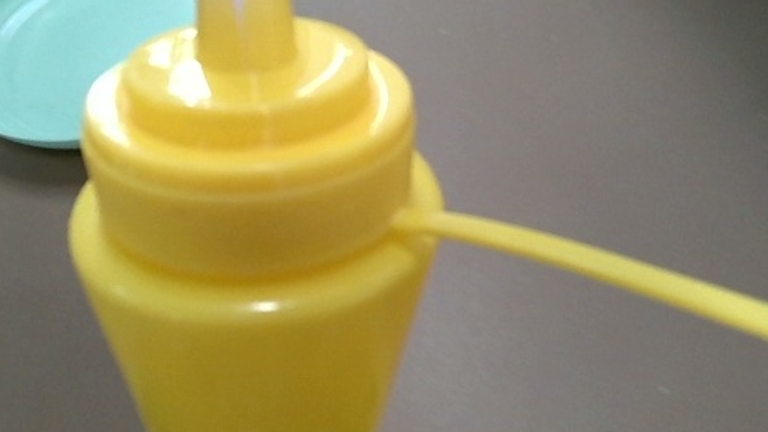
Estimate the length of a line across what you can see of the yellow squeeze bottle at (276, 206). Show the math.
Physical span ≈ 3.2 cm
Opposite edges: (89, 181), (390, 222)
Apparent span = √((390 - 89)² + (222 - 181)²) = 304 px
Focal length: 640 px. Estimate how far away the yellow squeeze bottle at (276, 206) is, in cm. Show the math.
Distance from the camera = focal length · physical span / apparent span = 640 · 3.2 / 304 = 6.7 cm
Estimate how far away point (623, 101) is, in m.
0.352
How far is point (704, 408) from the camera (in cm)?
25.9
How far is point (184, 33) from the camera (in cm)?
7.0
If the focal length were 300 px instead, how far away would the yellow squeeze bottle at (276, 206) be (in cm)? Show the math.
Distance from the camera = focal length · physical span / apparent span = 300 · 3.2 / 304 = 3.2 cm
